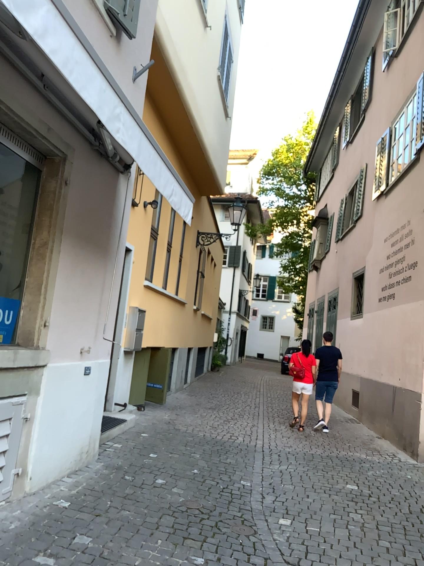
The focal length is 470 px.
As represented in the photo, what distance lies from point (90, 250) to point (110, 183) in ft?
2.43

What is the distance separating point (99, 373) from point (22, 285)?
1233mm

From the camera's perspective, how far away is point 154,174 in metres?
3.41

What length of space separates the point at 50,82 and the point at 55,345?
6.51 feet

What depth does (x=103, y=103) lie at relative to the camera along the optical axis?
2492 mm

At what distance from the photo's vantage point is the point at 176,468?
4.66 metres

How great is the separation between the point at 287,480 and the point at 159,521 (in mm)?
1758

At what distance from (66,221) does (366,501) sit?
368cm

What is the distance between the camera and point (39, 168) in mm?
3818

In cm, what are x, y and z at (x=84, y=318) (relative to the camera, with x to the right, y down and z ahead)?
(-116, 38, 430)

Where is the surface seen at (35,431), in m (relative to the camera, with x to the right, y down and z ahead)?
(-1.33, 1.16, 3.56)

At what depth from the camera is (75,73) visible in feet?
7.10

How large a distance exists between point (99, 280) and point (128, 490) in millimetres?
1877

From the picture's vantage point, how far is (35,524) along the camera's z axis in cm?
310

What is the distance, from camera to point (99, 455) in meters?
4.70

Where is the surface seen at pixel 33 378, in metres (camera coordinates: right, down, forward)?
(-1.32, 0.75, 3.49)

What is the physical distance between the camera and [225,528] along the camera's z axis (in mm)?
3512

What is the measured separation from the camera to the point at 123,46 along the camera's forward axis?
451 centimetres
